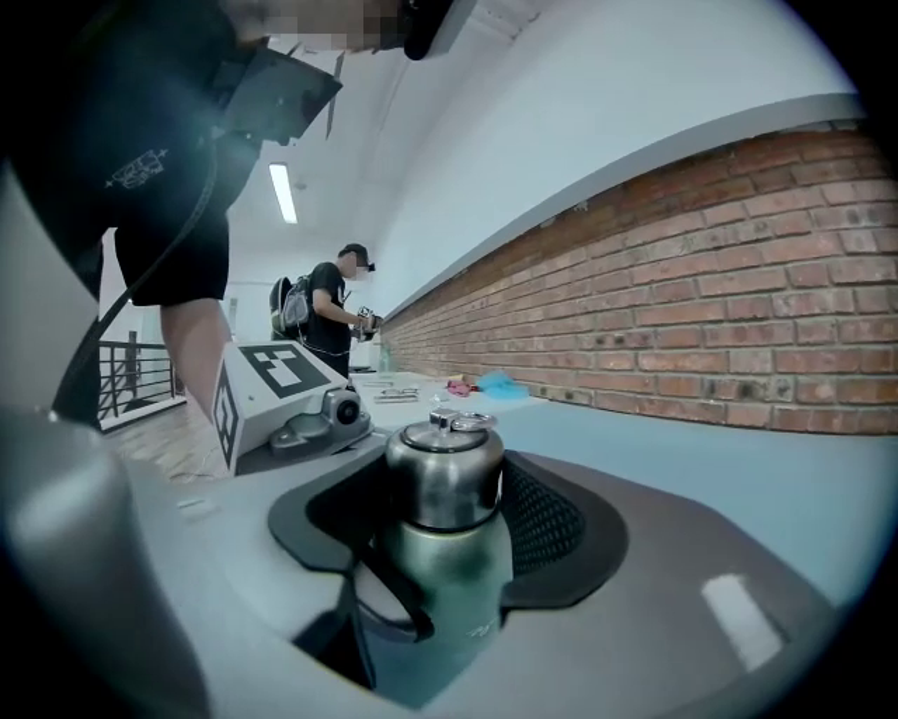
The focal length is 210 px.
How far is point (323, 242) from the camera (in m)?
3.326
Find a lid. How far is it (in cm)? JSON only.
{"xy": [451, 430], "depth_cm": 8.7}
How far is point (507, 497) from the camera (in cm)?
8.1
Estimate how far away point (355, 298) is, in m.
3.621
